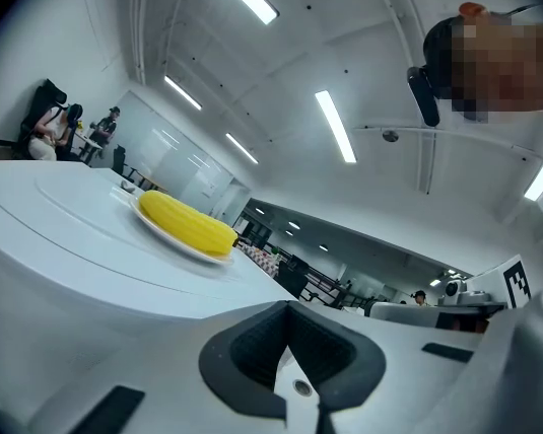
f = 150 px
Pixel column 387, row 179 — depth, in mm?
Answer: 2801 millimetres.
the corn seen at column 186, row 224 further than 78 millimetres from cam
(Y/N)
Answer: Y.
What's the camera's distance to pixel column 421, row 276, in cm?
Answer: 350.3 centimetres.
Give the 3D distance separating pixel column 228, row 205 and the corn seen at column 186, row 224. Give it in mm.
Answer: 5454 millimetres.
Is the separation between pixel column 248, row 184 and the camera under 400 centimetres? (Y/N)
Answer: N.
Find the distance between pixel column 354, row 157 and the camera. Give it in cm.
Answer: 208.9 centimetres.
